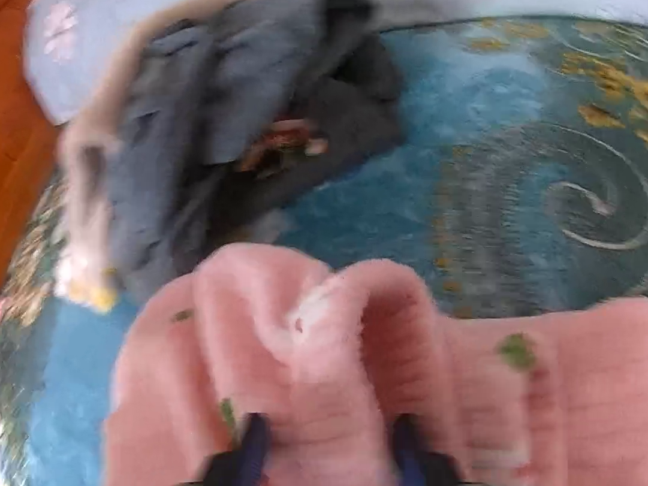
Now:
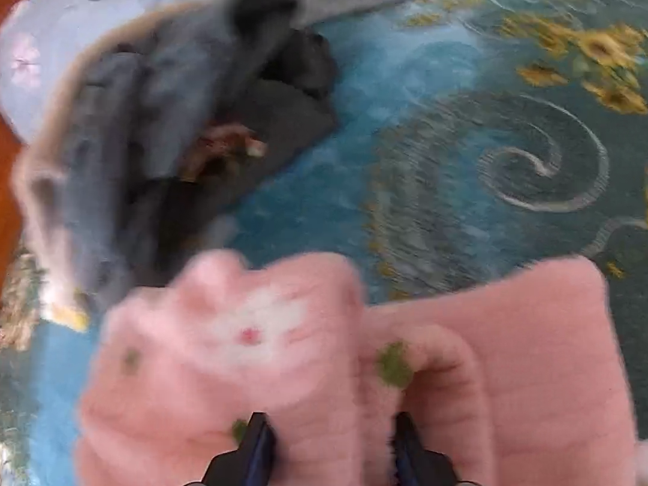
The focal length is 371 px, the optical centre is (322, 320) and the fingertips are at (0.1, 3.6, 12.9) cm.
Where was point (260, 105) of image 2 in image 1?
[327, 105]
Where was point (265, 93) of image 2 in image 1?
[333, 93]
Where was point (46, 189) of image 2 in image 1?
[95, 158]
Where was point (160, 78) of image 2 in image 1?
[236, 60]
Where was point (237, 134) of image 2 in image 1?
[299, 131]
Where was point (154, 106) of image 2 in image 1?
[224, 88]
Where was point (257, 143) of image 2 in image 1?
[318, 143]
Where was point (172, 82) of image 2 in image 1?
[248, 67]
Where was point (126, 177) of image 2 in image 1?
[185, 158]
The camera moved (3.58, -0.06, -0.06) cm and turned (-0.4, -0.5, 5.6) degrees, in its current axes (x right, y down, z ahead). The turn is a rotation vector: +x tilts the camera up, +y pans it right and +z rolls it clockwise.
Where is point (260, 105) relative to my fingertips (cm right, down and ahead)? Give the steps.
In image 1: (327, 105)
Lens distortion: too large to triangulate
Depth by eye ≈ 23.3 cm
Right of the camera ≈ -4.5 cm
Down from the camera ≈ -15.6 cm
Offset = (right, down, depth) − fingertips = (-4.5, -15.6, 23.3) − (0.1, 3.6, 12.9) = (-4.6, -19.2, 10.4) cm
Is that point where the fingertips would close? no
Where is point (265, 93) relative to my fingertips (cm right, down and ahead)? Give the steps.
In image 1: (333, 93)
Lens distortion: too large to triangulate
Depth by eye ≈ 22.9 cm
Right of the camera ≈ -4.1 cm
Down from the camera ≈ -16.4 cm
Offset = (right, down, depth) − fingertips = (-4.1, -16.4, 22.9) − (0.1, 3.6, 12.9) = (-4.2, -20.0, 10.0) cm
Is that point where the fingertips would close? no
